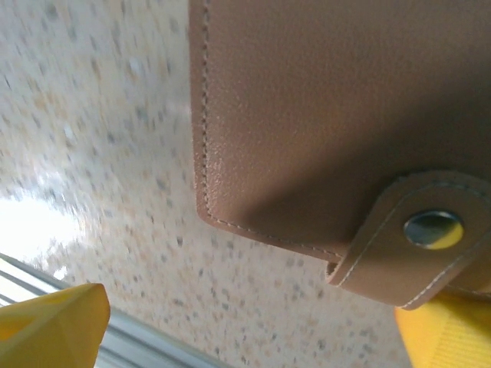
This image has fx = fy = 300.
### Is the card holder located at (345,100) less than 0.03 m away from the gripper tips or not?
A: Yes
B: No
B: No

